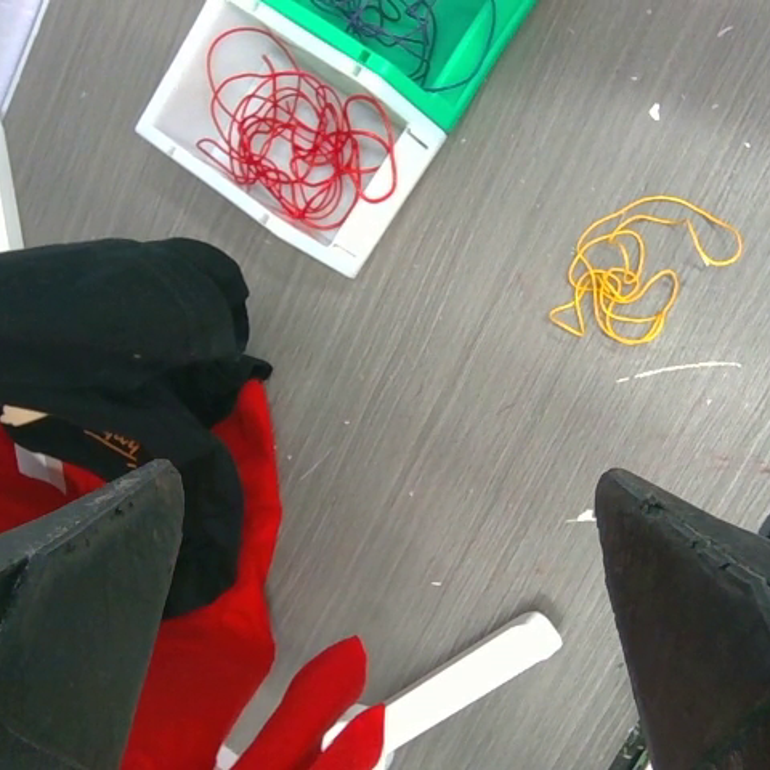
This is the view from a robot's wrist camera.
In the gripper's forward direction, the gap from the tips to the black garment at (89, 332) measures 10.2 centimetres.
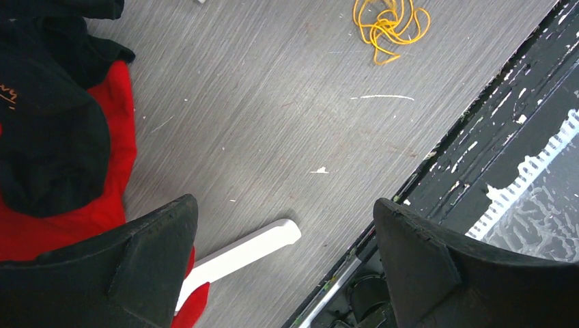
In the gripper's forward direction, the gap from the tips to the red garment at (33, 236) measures 5.3 centimetres.
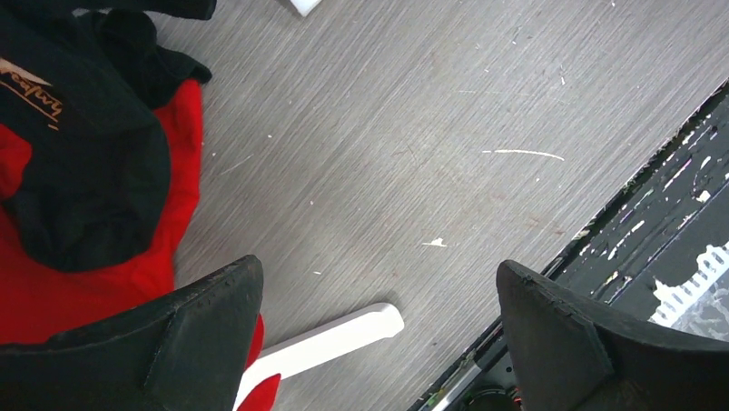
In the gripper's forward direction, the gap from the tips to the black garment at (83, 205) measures 14.3 centimetres.
